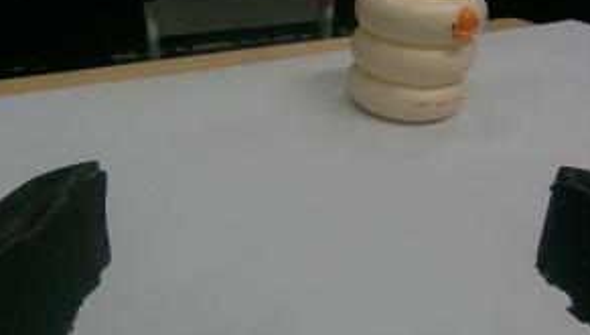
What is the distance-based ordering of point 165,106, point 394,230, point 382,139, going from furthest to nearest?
point 165,106, point 382,139, point 394,230

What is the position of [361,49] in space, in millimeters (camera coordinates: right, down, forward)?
(54, -96, 360)

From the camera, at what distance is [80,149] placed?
12.46 inches

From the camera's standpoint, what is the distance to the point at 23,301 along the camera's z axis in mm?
61

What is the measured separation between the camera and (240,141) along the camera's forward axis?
33.5 cm

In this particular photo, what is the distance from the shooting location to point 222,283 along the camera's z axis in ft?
0.722

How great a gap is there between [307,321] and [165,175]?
5.72 inches

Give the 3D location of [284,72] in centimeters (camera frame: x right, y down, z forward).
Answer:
(-1.1, -9.9, 45.8)

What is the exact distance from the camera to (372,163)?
12.52 inches

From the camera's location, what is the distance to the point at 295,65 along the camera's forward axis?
47.4cm

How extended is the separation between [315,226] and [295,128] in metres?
0.117

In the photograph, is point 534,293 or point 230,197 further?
point 230,197

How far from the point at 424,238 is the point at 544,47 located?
1.394 feet

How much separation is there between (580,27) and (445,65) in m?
0.441

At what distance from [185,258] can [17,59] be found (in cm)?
170.8

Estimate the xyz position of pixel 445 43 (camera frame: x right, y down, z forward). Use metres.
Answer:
(0.111, -0.092, 0.328)

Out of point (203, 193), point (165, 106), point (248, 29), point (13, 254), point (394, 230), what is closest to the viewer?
point (13, 254)

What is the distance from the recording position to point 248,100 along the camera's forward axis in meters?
0.395

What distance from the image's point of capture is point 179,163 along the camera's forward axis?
307 mm

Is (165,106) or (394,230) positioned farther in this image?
(165,106)

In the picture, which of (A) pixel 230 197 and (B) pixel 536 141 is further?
(B) pixel 536 141

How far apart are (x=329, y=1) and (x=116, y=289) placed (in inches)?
71.13

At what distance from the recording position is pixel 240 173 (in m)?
0.300
